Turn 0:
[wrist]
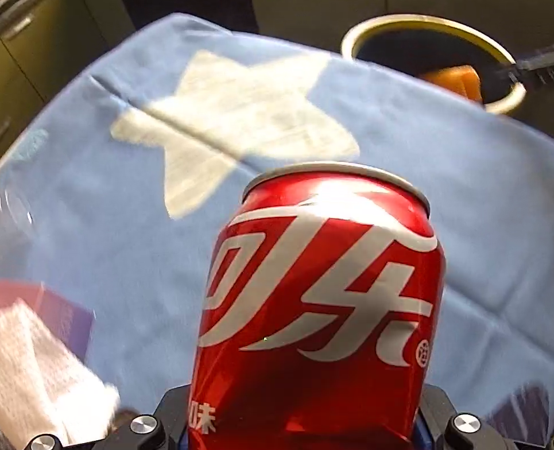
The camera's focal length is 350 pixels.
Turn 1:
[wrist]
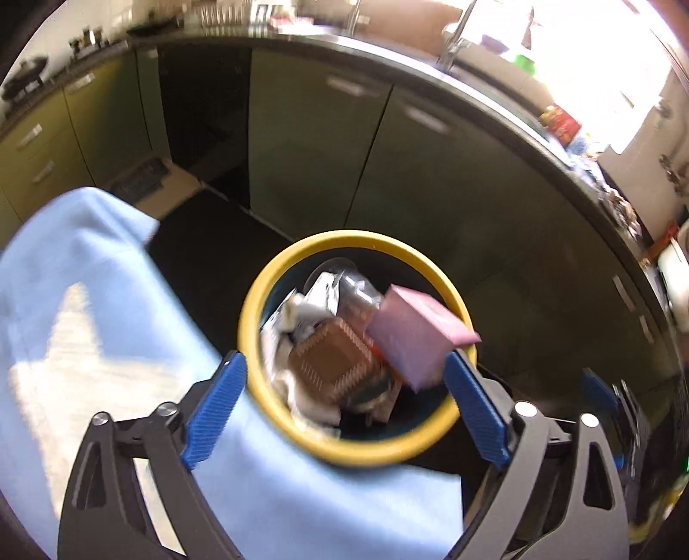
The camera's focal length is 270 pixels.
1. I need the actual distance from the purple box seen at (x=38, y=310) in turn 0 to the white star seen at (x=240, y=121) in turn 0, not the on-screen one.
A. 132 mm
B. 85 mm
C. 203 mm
C.
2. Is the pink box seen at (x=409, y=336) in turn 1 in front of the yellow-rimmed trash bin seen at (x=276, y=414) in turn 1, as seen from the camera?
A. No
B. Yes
A.
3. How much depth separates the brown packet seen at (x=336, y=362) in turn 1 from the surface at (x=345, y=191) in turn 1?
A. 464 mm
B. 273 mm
A.
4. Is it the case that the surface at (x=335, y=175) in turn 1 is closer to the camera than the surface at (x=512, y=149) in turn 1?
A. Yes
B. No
B.
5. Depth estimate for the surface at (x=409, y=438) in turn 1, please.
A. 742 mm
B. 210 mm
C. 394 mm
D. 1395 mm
B.
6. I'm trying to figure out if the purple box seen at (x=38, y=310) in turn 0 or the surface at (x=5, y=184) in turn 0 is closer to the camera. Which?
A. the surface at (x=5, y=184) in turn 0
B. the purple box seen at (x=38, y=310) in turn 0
B.
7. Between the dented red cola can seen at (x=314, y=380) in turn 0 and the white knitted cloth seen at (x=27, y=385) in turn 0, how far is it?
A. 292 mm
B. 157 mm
B.
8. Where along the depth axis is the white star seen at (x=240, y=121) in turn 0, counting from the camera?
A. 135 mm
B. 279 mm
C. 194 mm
B.
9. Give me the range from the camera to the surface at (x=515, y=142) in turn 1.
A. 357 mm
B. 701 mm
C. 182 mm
A.
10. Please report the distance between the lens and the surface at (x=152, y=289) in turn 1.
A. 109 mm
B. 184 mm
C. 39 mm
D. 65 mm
B.
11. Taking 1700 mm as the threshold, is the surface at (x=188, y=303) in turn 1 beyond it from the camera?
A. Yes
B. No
B.
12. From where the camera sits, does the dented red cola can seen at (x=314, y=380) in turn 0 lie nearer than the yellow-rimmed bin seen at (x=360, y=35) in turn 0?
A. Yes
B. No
A.
